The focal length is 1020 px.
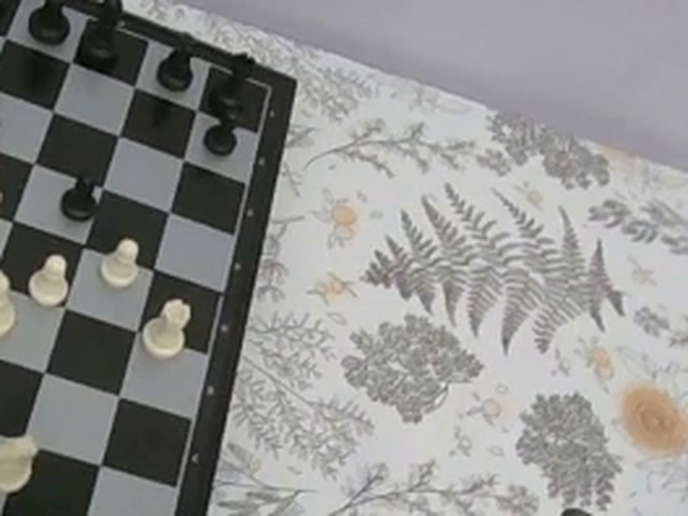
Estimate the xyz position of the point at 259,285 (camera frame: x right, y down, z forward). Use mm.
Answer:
(-41, 14, 484)

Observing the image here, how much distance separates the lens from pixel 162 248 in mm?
452

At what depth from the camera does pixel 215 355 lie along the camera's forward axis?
434 mm

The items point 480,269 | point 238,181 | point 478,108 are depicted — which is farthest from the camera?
point 478,108

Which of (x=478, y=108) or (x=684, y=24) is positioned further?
(x=478, y=108)

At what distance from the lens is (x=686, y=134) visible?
0.641m

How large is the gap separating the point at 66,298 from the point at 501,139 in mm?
288

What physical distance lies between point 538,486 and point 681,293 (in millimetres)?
172

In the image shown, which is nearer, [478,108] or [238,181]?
[238,181]

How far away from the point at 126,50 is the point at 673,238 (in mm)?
332

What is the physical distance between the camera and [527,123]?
620 millimetres

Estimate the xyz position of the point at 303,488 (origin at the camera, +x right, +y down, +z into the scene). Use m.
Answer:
(-0.018, 0.101, 0.436)

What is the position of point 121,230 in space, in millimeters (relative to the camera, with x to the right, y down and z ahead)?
(-99, -12, 449)

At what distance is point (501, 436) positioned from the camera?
49.4 centimetres

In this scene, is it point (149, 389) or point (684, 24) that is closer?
point (149, 389)

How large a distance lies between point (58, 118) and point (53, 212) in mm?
51

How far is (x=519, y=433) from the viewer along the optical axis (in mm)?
499

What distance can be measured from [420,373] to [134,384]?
148 mm

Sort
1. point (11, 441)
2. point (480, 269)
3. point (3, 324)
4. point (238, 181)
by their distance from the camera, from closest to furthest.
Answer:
point (11, 441) < point (3, 324) < point (238, 181) < point (480, 269)

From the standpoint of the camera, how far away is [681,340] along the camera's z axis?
0.579 meters

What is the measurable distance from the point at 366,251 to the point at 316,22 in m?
0.138

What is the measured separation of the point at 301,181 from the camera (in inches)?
20.76

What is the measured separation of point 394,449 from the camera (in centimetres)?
46.5
